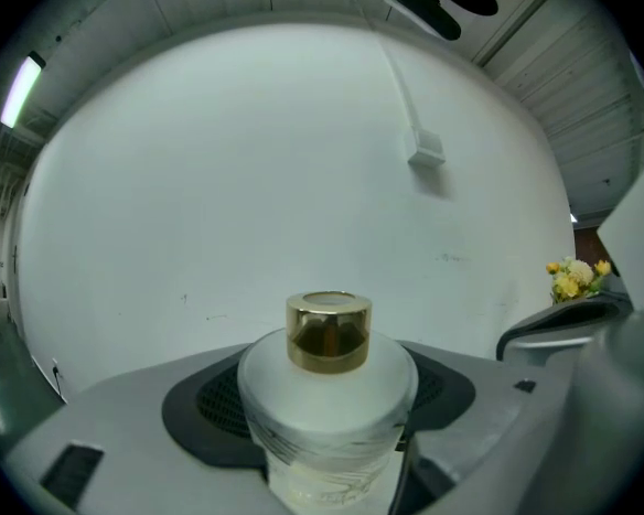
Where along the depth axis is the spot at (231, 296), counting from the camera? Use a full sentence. In camera coordinates, the spot at (231, 296) has a depth of 291mm.
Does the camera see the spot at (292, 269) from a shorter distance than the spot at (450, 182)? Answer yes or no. yes
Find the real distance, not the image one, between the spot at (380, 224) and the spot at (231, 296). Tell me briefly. Straight-line distance, the spot at (380, 224) to the spot at (231, 296): 326mm.
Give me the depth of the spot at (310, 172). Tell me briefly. The camera depth at the spot at (310, 172) is 318mm.
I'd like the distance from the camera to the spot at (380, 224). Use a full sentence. The distance from the camera to the spot at (380, 224) comes out to 324mm.
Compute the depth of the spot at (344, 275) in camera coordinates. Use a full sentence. From the viewpoint of this photo, the spot at (344, 275) is 311mm away.
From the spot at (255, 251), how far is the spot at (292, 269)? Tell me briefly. The spot at (255, 251) and the spot at (292, 269) are 78mm apart.
